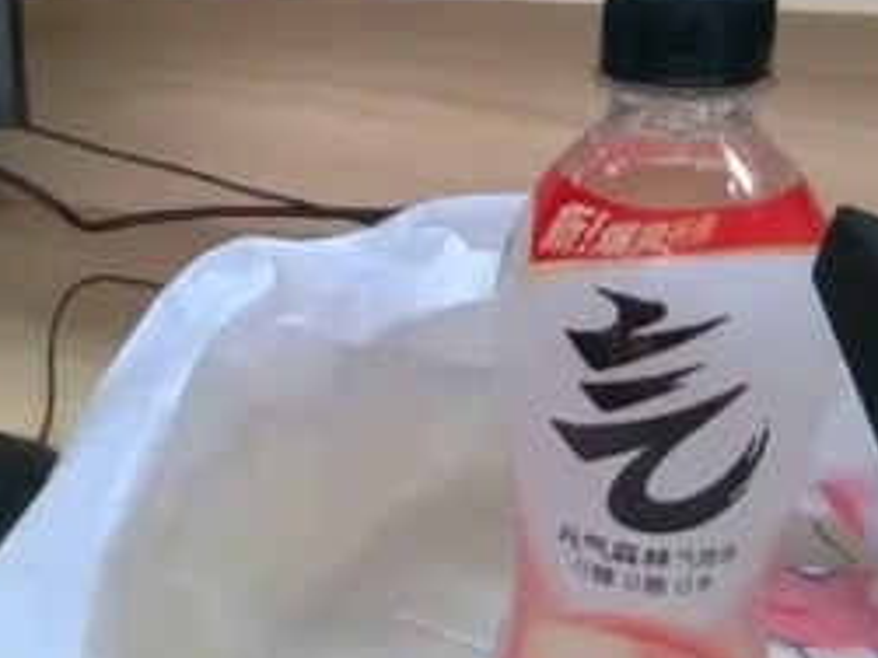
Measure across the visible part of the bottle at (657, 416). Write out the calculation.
Actual span ≈ 5.5 cm
Endpoints: (517, 414), (821, 419)
Span in pixels = √((821 - 517)² + (419 - 414)²) = 304 px
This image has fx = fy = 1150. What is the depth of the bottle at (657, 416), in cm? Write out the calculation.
Depth = focal length × actual span / span in pixels = 1150 × 5.5 / 304 = 20.8 cm
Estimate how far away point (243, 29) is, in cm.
58.0
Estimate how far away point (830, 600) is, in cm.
35.4
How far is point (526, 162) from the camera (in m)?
0.555
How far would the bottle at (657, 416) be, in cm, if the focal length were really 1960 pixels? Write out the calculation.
Depth = focal length × actual span / span in pixels = 1960 × 5.5 / 304 = 35.5 cm
